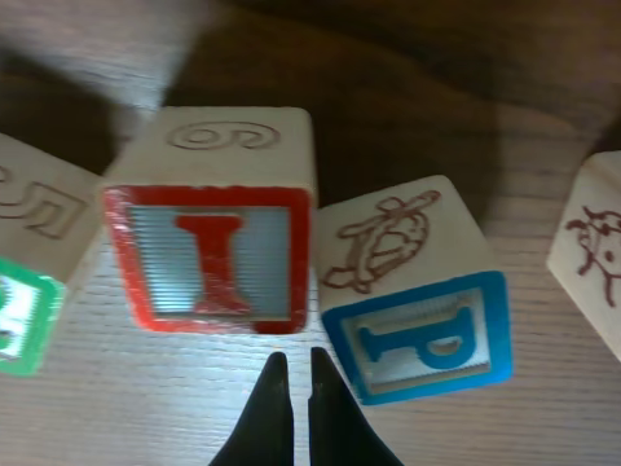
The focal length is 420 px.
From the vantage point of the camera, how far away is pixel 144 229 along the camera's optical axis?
5.9 cm

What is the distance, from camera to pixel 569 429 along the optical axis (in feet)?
0.486

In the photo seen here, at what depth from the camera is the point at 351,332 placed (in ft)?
0.235

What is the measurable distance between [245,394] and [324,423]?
76mm

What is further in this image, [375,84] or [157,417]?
[157,417]

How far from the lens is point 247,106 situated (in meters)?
0.079

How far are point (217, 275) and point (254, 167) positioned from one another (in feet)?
0.058

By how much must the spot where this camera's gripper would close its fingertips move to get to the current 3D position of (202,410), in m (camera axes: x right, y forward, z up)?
(-0.030, 0.042, -0.025)

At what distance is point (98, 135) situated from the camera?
81mm

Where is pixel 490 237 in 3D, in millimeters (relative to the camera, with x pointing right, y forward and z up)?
(42, 99, -1)

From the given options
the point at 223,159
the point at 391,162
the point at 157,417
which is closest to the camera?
the point at 223,159

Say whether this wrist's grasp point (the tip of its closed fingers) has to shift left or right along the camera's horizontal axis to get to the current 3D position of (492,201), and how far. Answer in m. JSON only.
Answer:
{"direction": "right", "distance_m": 0.045}

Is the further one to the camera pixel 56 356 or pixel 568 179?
pixel 56 356

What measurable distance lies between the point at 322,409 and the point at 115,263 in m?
0.063

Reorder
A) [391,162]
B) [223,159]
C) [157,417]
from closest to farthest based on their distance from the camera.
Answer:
[223,159] < [391,162] < [157,417]

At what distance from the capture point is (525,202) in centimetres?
9.4

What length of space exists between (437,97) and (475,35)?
0.038 feet

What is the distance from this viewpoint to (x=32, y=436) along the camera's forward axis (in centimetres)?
14.5

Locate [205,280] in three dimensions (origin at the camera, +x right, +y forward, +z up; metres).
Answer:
(-0.016, 0.065, -0.007)

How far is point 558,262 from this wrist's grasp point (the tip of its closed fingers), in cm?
6.8

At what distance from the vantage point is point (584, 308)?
91mm

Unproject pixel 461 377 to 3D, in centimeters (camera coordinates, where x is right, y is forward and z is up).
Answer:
(2.8, 7.9, -2.7)

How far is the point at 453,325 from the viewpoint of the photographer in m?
0.071

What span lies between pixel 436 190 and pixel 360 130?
0.019m

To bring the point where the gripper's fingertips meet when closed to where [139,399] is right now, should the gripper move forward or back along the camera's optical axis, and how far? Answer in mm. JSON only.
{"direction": "forward", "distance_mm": 38}

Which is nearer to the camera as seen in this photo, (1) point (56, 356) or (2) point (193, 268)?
(2) point (193, 268)

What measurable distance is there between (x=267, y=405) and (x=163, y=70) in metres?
0.061
